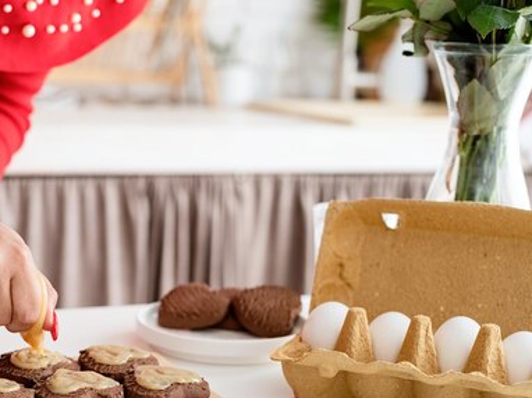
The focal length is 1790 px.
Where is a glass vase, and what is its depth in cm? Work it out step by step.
Position in the image: (485, 120)
Endpoints: (478, 201), (490, 45)
Span in pixels = sqrt((490 - 478)**2 + (201 - 45)**2) = 156 px
Real span ~ 15.6 cm
Depth = focal length * real span / span in pixels = 1790 * 15.6 / 156 = 179.0 cm
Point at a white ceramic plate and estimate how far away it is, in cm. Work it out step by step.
Position in the image: (210, 340)
Endpoints: (138, 336), (291, 338)
Span in pixels = sqrt((291 - 138)**2 + (338 - 336)**2) = 153 px
Real span ~ 15.5 cm
Depth = focal length * real span / span in pixels = 1790 * 15.5 / 153 = 181.3 cm
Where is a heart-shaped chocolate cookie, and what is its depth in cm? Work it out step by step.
Position in the image: (192, 306)
Endpoints: (159, 311), (229, 302)
Span in pixels = sqrt((229 - 159)**2 + (311 - 302)**2) = 71 px
Real span ~ 7.4 cm
Depth = focal length * real span / span in pixels = 1790 * 7.4 / 71 = 186.6 cm
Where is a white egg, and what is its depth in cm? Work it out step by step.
Position in the image: (456, 343)
Endpoints: (443, 370), (465, 317)
Span in pixels = sqrt((465 - 443)**2 + (370 - 317)**2) = 57 px
Real span ~ 5.2 cm
Depth = focal length * real span / span in pixels = 1790 * 5.2 / 57 = 163.3 cm
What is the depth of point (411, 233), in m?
1.780
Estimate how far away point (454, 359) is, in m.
1.631
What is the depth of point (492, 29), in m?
1.722
